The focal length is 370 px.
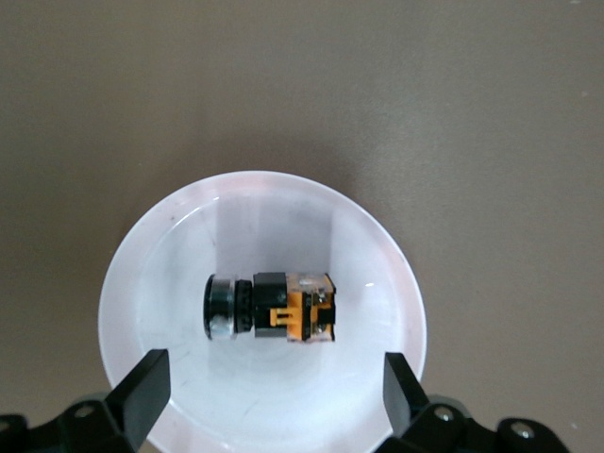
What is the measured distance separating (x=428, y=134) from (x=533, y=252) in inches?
3.61

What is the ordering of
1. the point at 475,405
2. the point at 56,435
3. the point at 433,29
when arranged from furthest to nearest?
the point at 475,405 → the point at 433,29 → the point at 56,435

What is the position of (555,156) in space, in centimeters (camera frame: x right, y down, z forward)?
(14.1, -4.0, 20.3)

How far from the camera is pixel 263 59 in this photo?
20.8 cm

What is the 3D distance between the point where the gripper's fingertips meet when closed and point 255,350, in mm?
63

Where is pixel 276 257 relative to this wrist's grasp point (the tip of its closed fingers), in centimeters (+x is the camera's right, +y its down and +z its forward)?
(-0.6, -4.3, 5.1)

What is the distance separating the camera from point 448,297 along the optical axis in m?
0.22

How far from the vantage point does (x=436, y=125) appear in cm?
20.6

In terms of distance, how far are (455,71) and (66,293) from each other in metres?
0.27

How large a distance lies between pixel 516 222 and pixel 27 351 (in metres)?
0.32

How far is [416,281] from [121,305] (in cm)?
17.7

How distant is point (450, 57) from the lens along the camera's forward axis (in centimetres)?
20.1

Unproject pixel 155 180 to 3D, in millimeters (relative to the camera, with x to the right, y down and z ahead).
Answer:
(-90, -29, 219)

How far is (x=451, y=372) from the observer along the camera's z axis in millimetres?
221

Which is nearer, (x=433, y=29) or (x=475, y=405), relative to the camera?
(x=433, y=29)

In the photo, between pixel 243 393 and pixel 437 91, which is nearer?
pixel 437 91

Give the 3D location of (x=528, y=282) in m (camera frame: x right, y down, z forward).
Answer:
(0.131, 0.032, 0.212)

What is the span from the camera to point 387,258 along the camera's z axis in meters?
0.20

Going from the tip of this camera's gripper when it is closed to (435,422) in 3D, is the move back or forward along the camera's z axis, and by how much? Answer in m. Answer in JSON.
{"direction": "back", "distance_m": 0.062}

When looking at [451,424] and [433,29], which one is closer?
[451,424]

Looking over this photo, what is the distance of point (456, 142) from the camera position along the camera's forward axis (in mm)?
206

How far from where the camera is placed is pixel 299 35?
205mm

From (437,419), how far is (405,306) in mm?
107

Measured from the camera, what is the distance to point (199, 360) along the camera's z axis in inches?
8.85

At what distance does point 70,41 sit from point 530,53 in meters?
0.26

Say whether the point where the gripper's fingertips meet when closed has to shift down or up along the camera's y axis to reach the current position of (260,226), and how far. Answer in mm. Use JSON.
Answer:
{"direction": "up", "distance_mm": 60}

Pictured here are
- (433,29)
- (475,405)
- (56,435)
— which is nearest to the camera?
(56,435)
